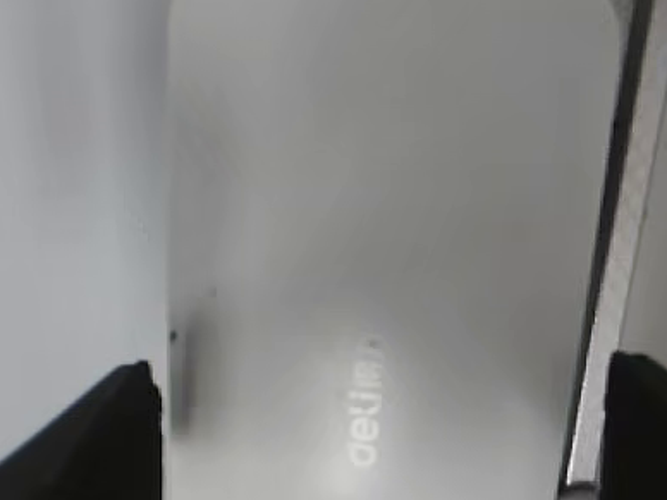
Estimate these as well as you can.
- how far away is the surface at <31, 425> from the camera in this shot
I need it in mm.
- In this image, the depth of the surface at <31, 425> is roughly 197 millimetres.
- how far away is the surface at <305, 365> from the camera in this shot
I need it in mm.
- In this image, the depth of the surface at <305, 365> is roughly 138 millimetres.
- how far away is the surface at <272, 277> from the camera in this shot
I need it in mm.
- In this image, the depth of the surface at <272, 277> is roughly 134 millimetres.
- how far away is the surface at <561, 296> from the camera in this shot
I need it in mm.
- In this image, the depth of the surface at <561, 296> is roughly 135 millimetres.
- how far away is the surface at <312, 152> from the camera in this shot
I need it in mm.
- In this image, the depth of the surface at <312, 152> is roughly 128 millimetres.
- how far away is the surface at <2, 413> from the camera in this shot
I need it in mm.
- In this image, the depth of the surface at <2, 413> is roughly 197 millimetres.
